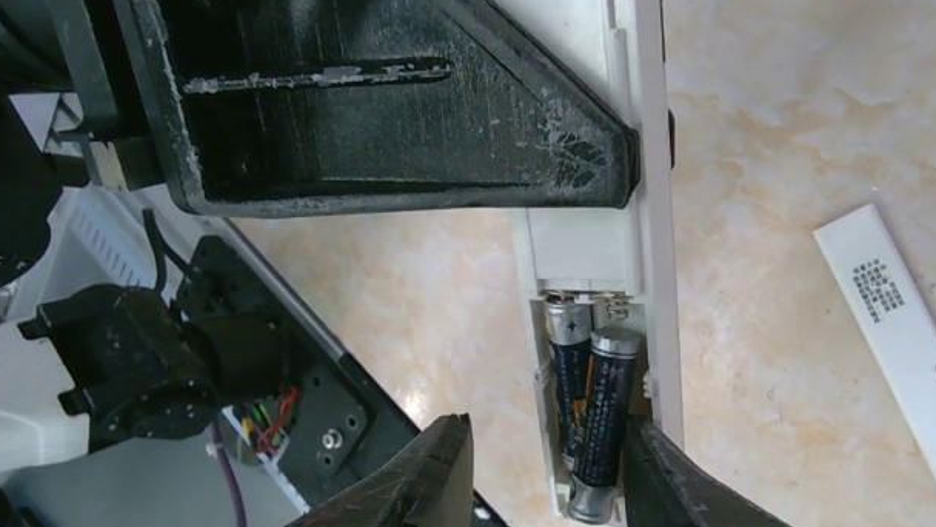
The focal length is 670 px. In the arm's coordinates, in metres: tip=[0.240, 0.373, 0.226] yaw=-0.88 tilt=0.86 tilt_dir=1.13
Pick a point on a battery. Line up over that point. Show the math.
Battery: at (596, 470)
Going straight down, the gripper lands at: (545, 423)
Gap right in the picture ~ 0.012 m
Gap up in the picture ~ -0.009 m
Picture right, in the arm's axes = (cos(yaw), sin(yaw)) = (cos(-0.88), sin(-0.88)) = (0.637, -0.771)
Picture up, in the arm's axes = (-sin(yaw), cos(yaw)) = (0.771, 0.637)
Move = gap right * picture right + gap up * picture up = 0.012 * (0.637, -0.771) + (-0.009) * (0.771, 0.637) = (0.001, -0.015) m
New position = tip + move = (0.240, 0.373) + (0.001, -0.015) = (0.241, 0.358) m
Length of the move = sqrt(0.001**2 + (-0.015)**2) = 0.015 m
Lined up before moving (within 0.02 m)? 0.015 < 0.02, so yes
